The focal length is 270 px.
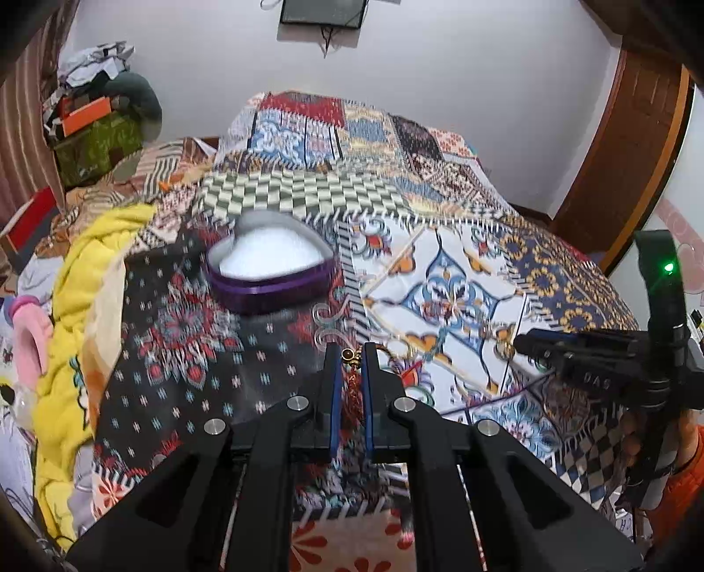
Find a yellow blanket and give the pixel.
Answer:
(66,308)

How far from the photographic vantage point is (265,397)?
0.486ft

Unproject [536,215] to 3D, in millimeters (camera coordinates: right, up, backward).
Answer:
(1618, 601, -1935)

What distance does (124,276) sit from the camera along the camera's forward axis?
205 mm

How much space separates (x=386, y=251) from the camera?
10.33 inches

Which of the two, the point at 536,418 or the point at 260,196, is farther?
the point at 260,196

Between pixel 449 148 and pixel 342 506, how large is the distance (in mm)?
879

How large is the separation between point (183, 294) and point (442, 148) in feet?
2.597

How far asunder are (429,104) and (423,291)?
151.6cm

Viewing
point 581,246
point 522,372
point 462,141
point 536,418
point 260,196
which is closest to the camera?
point 536,418

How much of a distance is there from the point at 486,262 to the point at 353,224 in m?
0.158

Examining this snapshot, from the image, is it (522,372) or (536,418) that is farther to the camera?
(522,372)

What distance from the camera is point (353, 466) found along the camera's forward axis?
0.128 meters

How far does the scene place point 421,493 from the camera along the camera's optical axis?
4.5cm

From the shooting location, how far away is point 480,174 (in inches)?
27.77

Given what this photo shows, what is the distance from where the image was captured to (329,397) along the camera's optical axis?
83mm

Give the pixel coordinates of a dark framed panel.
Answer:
(323, 11)

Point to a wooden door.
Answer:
(624, 145)

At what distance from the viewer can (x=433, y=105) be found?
1.284 metres

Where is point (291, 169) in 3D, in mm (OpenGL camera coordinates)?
(-126, 235, -512)
